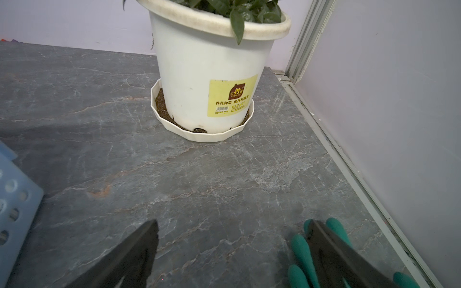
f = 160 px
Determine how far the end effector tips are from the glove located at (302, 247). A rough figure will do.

approx. 0.10 meters

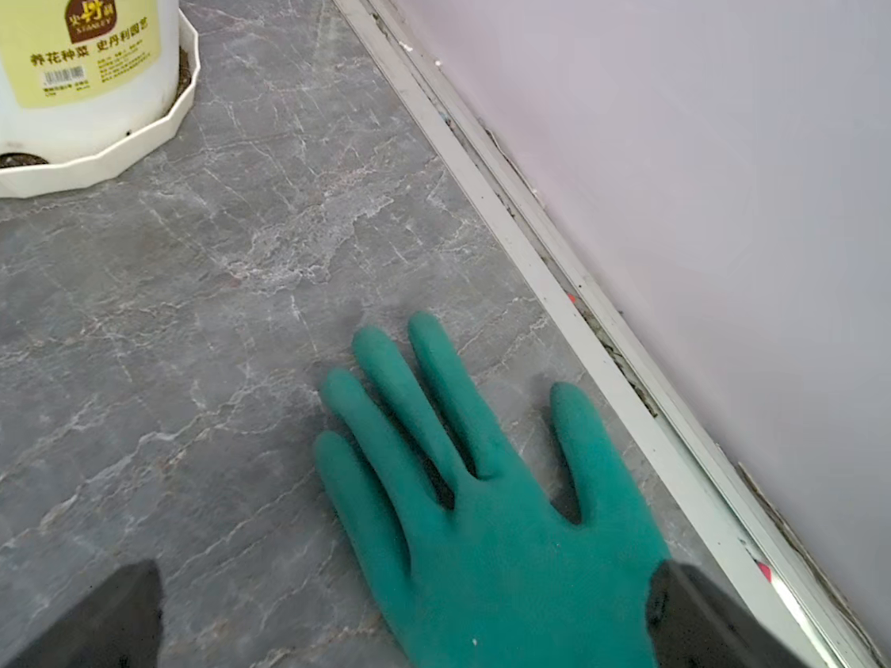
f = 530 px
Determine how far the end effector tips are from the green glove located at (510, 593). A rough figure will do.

approx. 0.11 meters

